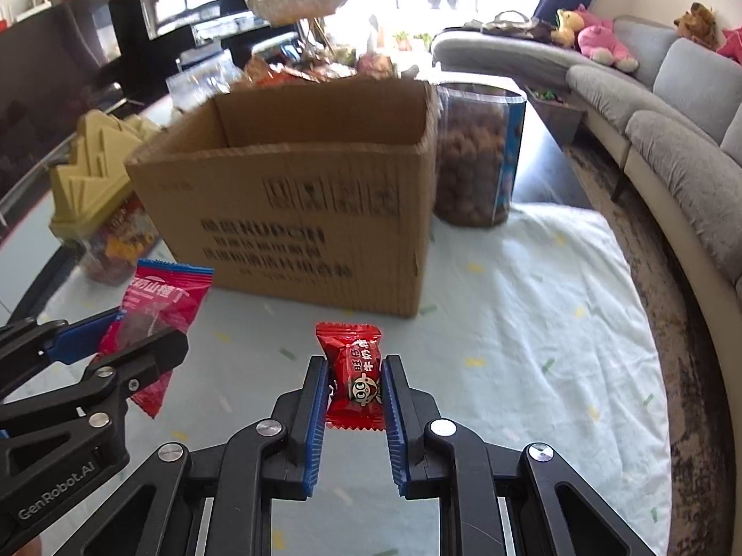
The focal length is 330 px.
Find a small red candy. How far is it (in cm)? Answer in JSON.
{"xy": [353, 379], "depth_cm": 11.4}
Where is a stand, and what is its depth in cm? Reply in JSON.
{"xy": [298, 0], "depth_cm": 37.3}
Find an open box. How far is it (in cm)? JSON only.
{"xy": [297, 209], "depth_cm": 19.7}
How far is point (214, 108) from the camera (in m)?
0.299
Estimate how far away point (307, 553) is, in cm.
14.9
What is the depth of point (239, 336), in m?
0.267
